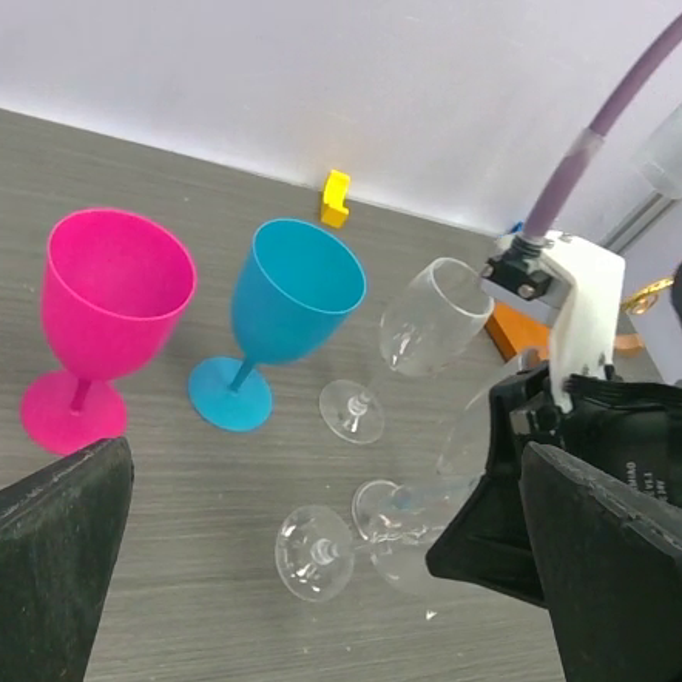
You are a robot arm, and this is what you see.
Q1. Loading items starting from the right side of the image, is the blue plastic goblet at 270,300 loaded before or after the pink plastic goblet at 121,269?
A1. before

Q2. Seen from the wrist camera, if a straight sideways move brings the gripper against the pink plastic goblet at 121,269, which side of the pink plastic goblet at 121,269, right or left, gets touched?
A2. right

